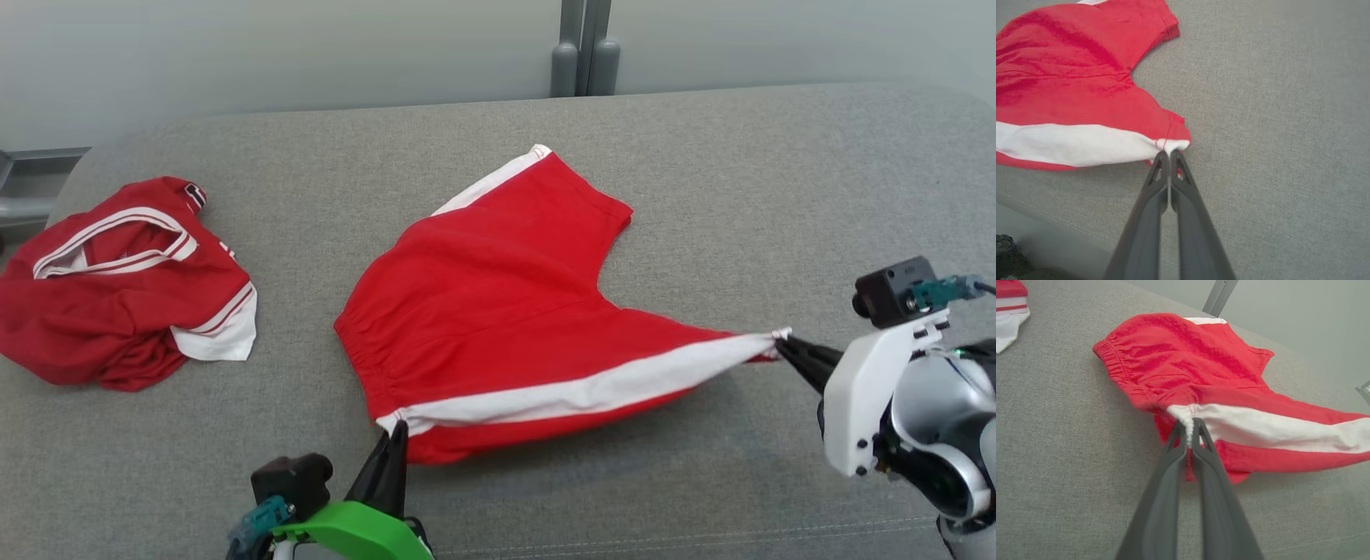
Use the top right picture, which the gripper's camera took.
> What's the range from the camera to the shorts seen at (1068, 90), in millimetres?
Its depth is about 245 millimetres.
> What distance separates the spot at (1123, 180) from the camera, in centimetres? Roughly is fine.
Depth: 23 centimetres.
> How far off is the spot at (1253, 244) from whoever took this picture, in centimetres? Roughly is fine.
Somewhere near 22 centimetres.
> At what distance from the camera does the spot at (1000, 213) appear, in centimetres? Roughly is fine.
About 24 centimetres.
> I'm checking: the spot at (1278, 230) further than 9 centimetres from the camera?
Yes.
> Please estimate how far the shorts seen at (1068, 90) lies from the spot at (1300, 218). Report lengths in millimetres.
324 millimetres
